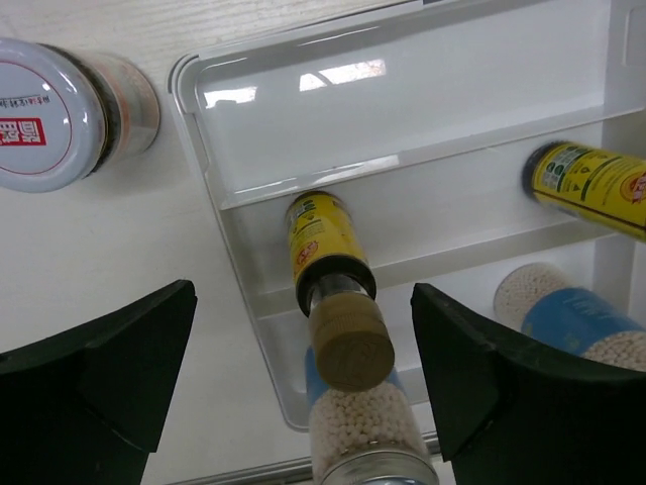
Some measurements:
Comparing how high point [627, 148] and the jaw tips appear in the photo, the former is higher.
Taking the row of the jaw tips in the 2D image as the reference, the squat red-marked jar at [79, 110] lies above it.
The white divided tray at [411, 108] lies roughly 6 in from the fingertips.
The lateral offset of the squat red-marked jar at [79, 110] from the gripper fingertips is 4 in left.
